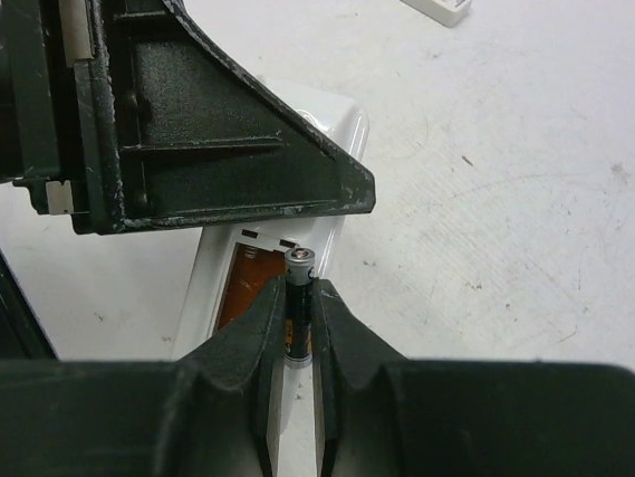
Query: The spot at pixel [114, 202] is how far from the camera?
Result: 12.2 centimeters or so.
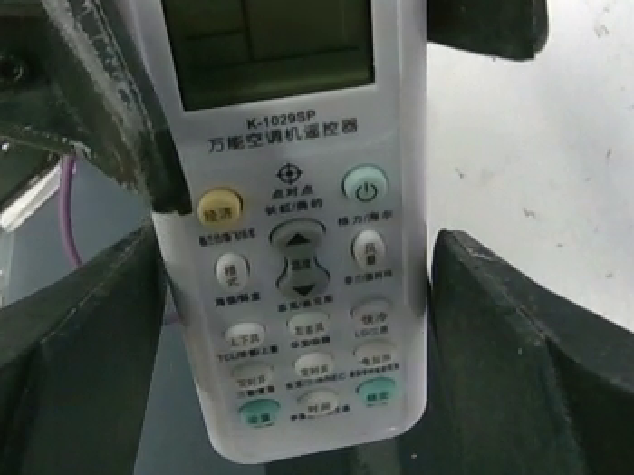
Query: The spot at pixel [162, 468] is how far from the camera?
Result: 50.0 centimeters or so.
